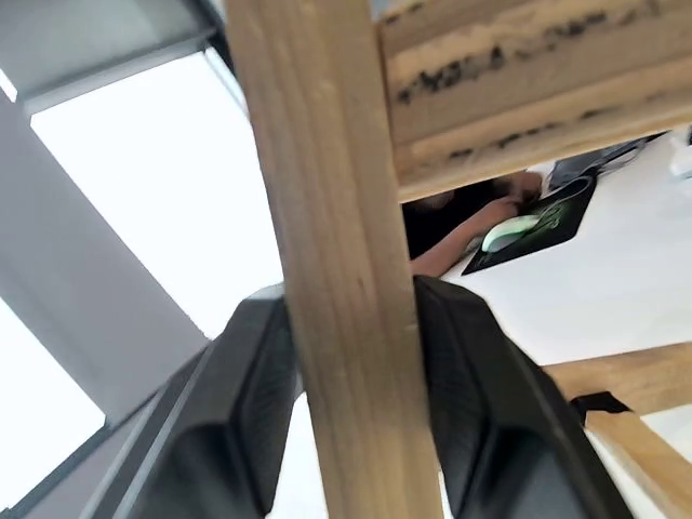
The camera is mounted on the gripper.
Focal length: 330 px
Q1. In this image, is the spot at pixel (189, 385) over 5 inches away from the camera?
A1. no

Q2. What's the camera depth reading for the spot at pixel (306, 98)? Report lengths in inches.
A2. The depth at the spot at pixel (306, 98) is 3 inches.

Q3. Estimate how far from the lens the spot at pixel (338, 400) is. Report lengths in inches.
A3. From where the picture was taken, the spot at pixel (338, 400) is about 3 inches away.

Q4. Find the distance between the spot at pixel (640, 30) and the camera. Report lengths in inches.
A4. The photo places the spot at pixel (640, 30) at a depth of 3 inches.

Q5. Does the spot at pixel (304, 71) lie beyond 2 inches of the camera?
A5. yes

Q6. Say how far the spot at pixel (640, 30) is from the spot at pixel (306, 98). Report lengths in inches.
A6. distance from the spot at pixel (640, 30) to the spot at pixel (306, 98) is roughly 3 inches

